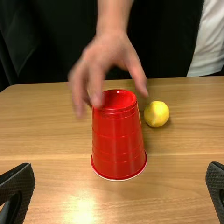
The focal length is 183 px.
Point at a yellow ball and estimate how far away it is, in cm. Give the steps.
Position in the image: (156, 114)
Opposite edges: (143, 110), (169, 116)
Size in pixels = sqrt((169 - 143)^2 + (116 - 110)^2) = 27 px
Physical size: about 5.2 cm
Distance from the camera = focal length * physical size / size in pixels = 183 * 5.2 / 27 = 35.2 cm
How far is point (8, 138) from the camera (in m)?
0.37
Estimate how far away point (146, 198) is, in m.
0.24
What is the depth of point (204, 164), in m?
0.29
